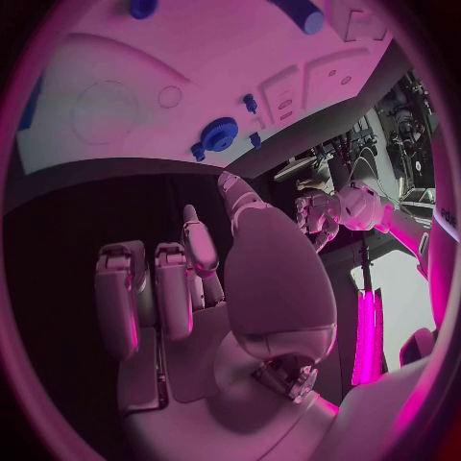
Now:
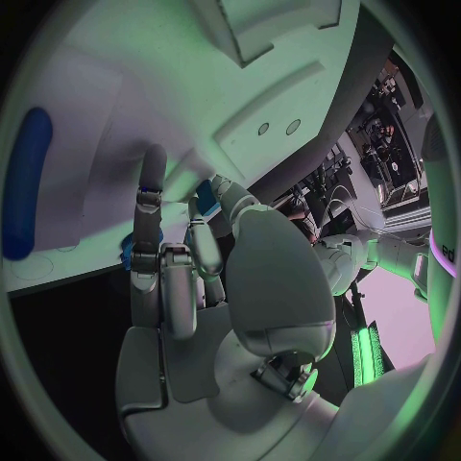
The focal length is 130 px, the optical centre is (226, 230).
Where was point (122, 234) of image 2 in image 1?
[214, 116]
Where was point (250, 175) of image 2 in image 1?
[307, 107]
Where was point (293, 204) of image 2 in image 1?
[315, 167]
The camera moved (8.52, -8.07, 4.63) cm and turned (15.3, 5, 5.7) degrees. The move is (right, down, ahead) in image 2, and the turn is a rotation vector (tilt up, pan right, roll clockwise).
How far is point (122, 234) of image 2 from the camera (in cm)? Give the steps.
In image 1: (214, 116)
Lens distortion: too large to triangulate
Estimated depth ≈ 12.6 cm
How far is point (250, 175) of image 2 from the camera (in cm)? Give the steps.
In image 1: (307, 107)
Lens distortion: too large to triangulate
Estimated depth ≈ 18.8 cm
